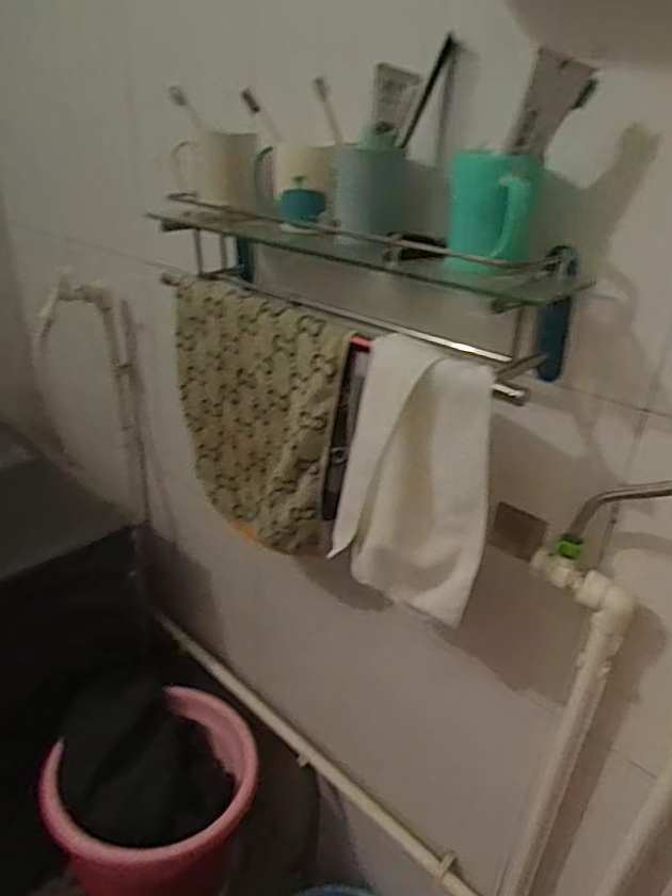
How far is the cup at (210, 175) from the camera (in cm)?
83.9
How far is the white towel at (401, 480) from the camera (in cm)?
69.9
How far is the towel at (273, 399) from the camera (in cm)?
89.0
